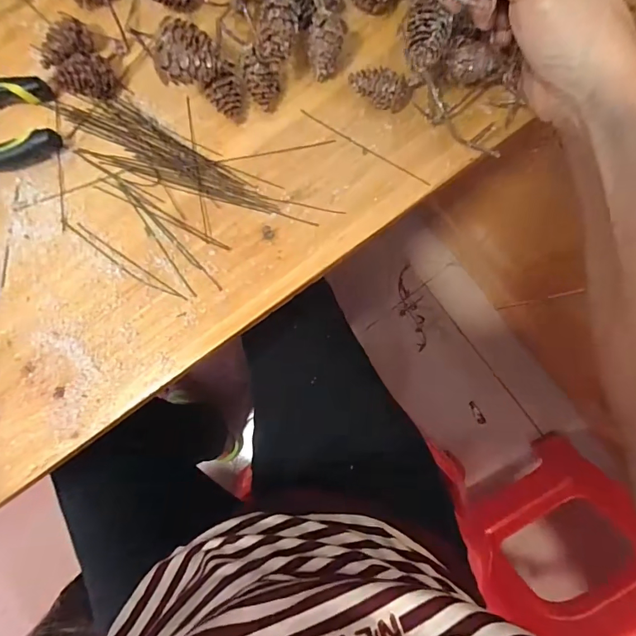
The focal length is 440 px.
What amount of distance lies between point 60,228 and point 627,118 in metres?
0.337

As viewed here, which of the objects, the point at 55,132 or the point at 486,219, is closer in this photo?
the point at 55,132

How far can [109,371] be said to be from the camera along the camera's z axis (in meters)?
0.299

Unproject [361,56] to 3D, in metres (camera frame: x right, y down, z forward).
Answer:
(0.030, -0.176, 0.295)

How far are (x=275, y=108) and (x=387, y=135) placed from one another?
7.8cm

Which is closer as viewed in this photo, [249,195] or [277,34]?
[277,34]

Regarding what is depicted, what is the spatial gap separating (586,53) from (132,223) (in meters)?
0.276

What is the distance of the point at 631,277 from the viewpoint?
21.9 cm

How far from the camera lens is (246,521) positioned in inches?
15.20

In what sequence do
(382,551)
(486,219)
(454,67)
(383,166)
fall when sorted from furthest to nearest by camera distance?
(486,219)
(382,551)
(383,166)
(454,67)

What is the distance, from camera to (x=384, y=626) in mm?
241

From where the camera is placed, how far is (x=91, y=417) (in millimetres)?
300

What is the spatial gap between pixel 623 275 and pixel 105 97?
0.336m

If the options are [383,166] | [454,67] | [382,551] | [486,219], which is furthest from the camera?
[486,219]

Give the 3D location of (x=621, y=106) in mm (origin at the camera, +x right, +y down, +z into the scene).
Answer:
(147, -103, 202)

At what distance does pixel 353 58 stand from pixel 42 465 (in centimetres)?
33.8

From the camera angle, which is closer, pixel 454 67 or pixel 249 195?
pixel 454 67

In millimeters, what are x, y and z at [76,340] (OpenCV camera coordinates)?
(-157, 15, 301)

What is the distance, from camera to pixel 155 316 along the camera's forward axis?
0.977 ft

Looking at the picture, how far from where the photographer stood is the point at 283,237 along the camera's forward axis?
29.4 cm

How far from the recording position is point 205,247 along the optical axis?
0.296 m

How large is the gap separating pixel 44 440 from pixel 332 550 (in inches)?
8.54

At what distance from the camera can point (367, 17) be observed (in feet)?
0.966
